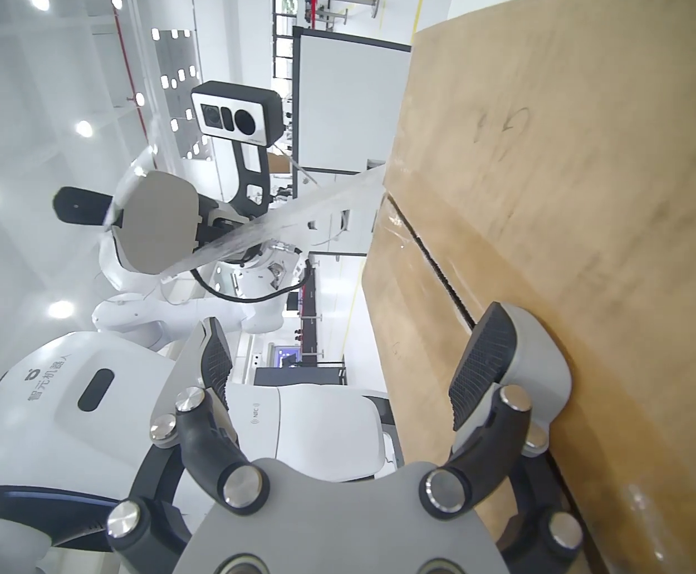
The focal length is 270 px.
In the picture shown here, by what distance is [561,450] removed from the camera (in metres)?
0.08

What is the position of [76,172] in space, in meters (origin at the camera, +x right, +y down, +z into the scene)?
(-3.616, -1.509, 3.352)

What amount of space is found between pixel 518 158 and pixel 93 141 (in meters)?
5.40

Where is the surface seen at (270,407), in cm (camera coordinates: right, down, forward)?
(-12.6, 20.3, 44.2)

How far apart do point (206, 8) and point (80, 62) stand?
2.01m

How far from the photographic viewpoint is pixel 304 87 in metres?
0.76

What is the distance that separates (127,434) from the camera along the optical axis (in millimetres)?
340

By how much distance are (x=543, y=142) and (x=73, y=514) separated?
1.799ft

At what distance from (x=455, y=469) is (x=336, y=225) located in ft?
3.31

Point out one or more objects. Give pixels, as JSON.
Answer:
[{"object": "cardboard", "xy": [552, 189]}]

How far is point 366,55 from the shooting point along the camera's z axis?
72.8 cm

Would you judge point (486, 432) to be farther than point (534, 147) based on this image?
No

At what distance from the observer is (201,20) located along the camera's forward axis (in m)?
3.90

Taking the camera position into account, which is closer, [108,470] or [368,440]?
[108,470]

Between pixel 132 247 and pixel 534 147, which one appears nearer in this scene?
pixel 534 147

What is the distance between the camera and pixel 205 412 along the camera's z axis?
0.243ft

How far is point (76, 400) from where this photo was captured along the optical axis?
0.33m

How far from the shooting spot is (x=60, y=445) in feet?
0.95
